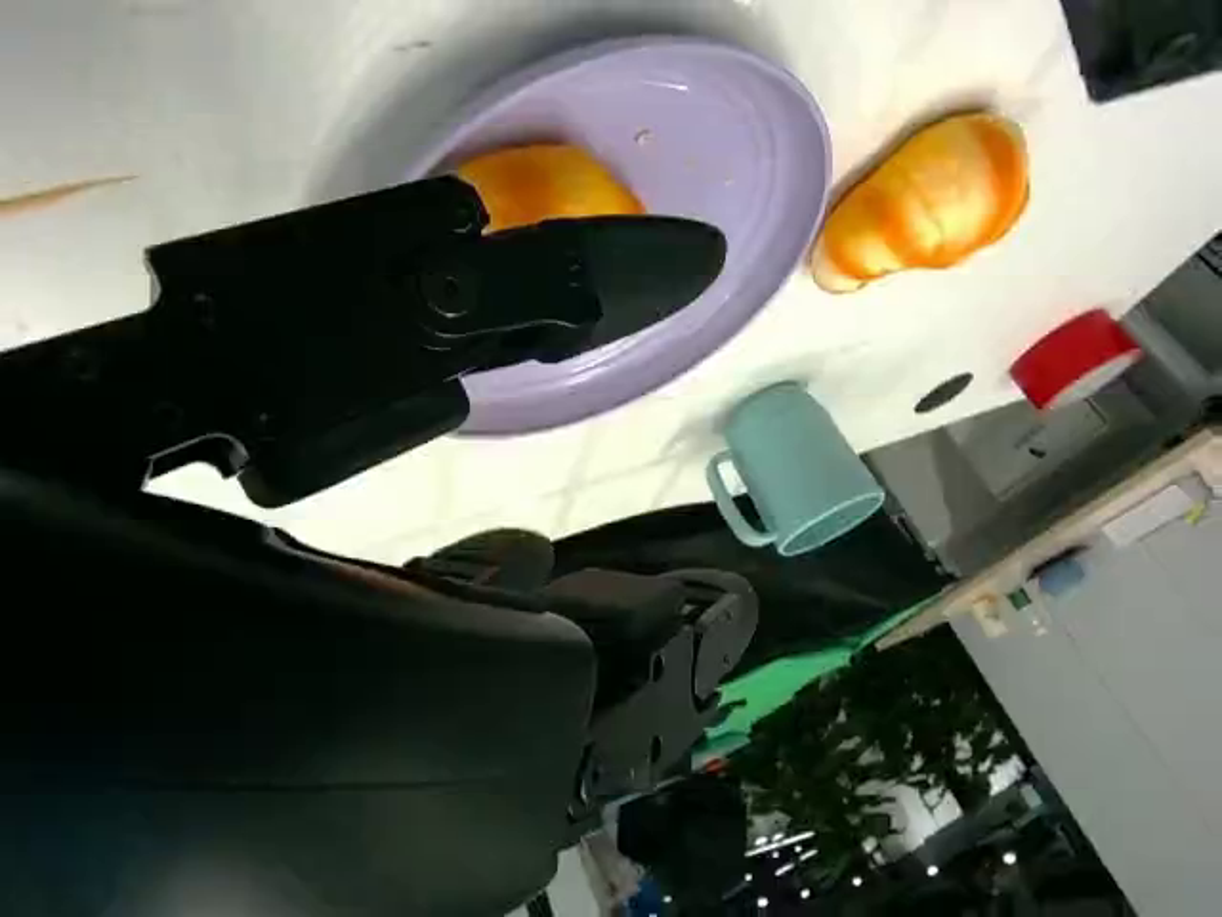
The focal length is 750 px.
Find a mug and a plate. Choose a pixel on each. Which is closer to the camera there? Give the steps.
Mug: at (808, 482), depth ≈ 46.4 cm
Plate: at (701, 125), depth ≈ 26.3 cm
Comparison: 26.3 < 46.4
Answer: plate
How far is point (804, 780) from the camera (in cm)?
376.7
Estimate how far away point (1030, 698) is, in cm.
226.0
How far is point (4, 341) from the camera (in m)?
0.224
